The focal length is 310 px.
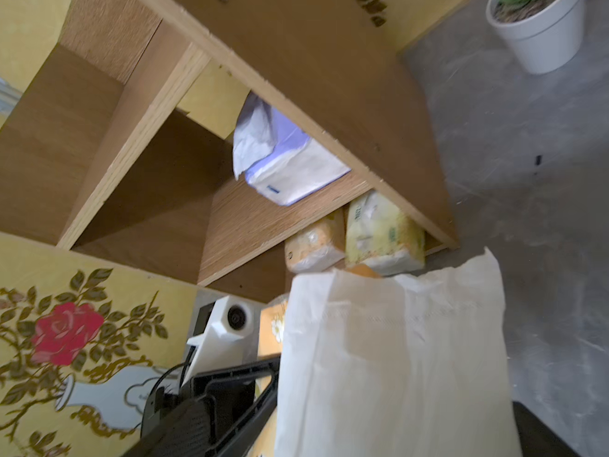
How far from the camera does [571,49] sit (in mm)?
320

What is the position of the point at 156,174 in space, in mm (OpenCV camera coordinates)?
(-202, -70, 471)

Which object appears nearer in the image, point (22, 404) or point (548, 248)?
point (548, 248)

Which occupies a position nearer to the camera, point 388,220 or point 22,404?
point 388,220

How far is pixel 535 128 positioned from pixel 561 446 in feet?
1.225

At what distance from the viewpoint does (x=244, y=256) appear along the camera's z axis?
0.376 m

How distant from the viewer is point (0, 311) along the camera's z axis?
0.692 m

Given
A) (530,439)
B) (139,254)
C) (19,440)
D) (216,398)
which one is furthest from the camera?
(19,440)

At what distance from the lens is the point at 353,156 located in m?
0.240

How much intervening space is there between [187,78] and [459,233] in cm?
31.8

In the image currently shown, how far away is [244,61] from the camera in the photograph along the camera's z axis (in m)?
0.181

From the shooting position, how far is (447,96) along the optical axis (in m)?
0.446

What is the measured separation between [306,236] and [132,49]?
320 millimetres

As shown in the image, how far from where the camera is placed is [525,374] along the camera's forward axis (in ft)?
0.862

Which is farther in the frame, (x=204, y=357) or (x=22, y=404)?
(x=22, y=404)

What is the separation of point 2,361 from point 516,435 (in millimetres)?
889

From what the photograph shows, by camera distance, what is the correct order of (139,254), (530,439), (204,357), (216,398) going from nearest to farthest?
(530,439) → (216,398) → (204,357) → (139,254)

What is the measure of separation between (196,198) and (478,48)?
0.465 metres

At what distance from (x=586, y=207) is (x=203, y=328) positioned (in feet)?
1.223

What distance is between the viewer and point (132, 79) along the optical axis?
0.436 meters

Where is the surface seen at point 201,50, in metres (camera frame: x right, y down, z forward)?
(-0.053, -0.088, 0.177)

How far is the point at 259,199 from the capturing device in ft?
1.288

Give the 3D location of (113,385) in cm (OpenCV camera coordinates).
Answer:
(-42.3, 33.2, 75.4)
